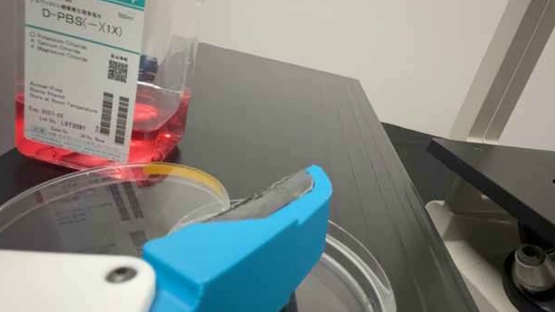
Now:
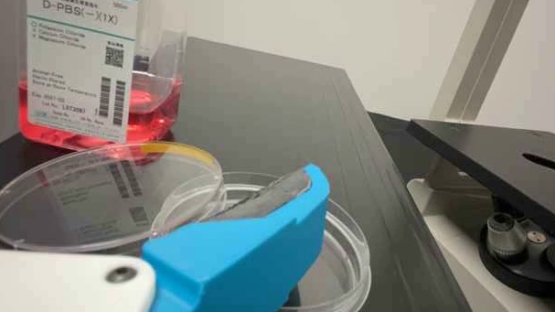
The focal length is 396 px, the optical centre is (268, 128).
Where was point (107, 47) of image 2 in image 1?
[110, 60]
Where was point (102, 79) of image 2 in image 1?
[104, 94]
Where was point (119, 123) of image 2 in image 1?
[121, 142]
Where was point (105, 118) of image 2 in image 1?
[106, 136]
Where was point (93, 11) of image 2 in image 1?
[96, 21]
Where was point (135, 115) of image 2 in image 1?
[139, 132]
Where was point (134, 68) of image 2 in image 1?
[140, 80]
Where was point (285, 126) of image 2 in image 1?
[298, 143]
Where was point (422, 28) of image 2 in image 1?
[440, 38]
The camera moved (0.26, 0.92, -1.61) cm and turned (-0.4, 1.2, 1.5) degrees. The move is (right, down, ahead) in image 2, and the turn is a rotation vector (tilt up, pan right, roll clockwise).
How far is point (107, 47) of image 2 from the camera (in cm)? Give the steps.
Match in image 1: (110, 60)
Lens distortion: small
Corrected for the turn = (110, 60) rotated by (0.4, -1.2, -1.5) degrees = (98, 61)
Shift in y = 61 - 47 = 14 px
Pixels from centre = 61 - 128 = -67 px
Depth = (focal length * move down - pixels from centre * move ahead) / shift = (396 * 0.92 - (-67) * (-1.61)) / 14 = (364.32 - 107.87) / 14 = 256.45 / 14 = 18.3 cm
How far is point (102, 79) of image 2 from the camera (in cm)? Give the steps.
Match in image 1: (104, 94)
Lens distortion: small
Corrected for the turn = (104, 94) rotated by (0.4, -1.2, -1.5) degrees = (93, 95)
Shift in y = 95 - 79 = 16 px
Pixels from centre = 95 - 128 = -33 px
Depth = (focal length * move down - pixels from centre * move ahead) / shift = (396 * 0.92 - (-33) * (-1.61)) / 16 = (364.32 - 53.13) / 16 = 311.19 / 16 = 19.4 cm
